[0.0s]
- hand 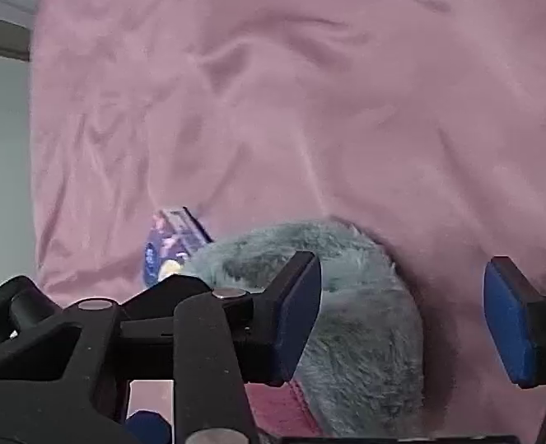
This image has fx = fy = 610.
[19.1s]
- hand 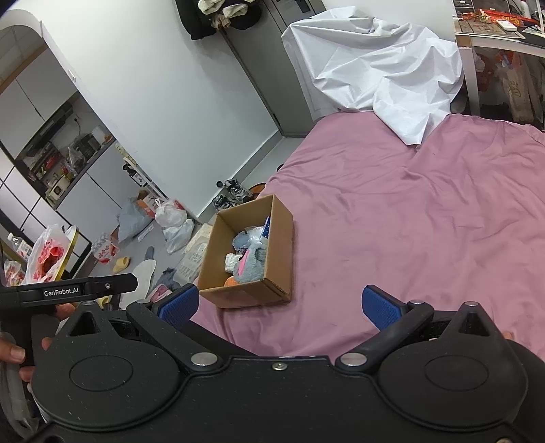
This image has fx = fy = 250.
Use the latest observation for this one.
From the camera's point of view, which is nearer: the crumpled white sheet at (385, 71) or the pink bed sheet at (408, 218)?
The pink bed sheet.
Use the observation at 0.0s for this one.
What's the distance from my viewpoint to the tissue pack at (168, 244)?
12.3 inches.
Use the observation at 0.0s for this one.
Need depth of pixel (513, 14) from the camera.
6.6 inches.
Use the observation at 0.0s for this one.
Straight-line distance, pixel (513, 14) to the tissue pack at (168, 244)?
8.1 inches.
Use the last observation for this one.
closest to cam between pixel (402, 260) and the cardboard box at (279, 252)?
Pixel (402, 260).
